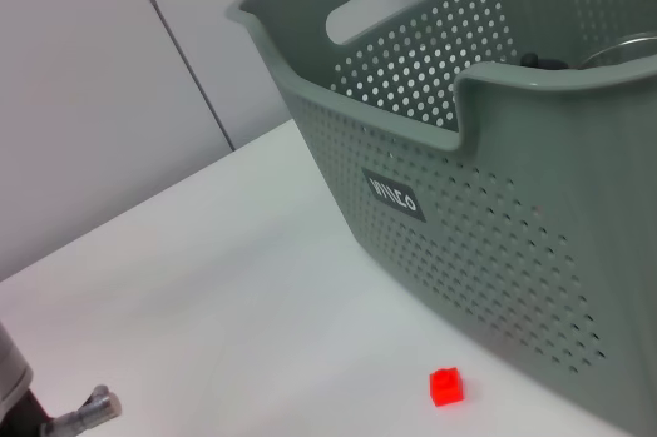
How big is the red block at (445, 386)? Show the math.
Physical size ~ 1.8 cm
Opposite edges: (443, 369), (448, 404)
Apparent size = sqrt((448 - 443)**2 + (404 - 369)**2) = 35 px
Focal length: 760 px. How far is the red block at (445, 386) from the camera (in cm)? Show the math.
Depth = focal length * physical size / apparent size = 760 * 1.8 / 35 = 39.1 cm
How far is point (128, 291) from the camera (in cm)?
62.1
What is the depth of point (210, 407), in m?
0.464
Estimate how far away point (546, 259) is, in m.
0.298
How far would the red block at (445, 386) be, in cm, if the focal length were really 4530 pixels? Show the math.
Depth = focal length * physical size / apparent size = 4530 * 1.8 / 35 = 233.0 cm
